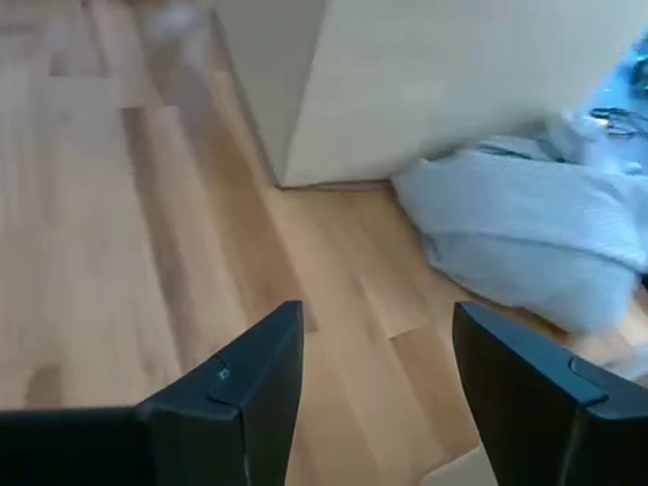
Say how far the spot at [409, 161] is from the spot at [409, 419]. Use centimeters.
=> 20.3 cm
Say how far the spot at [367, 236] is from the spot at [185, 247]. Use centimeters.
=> 13.7 cm
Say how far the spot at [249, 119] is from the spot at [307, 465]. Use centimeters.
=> 28.9 cm
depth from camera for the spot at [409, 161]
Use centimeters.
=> 36.3 cm
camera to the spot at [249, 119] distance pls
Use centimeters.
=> 39.8 cm
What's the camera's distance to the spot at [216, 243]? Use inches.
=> 12.2 in
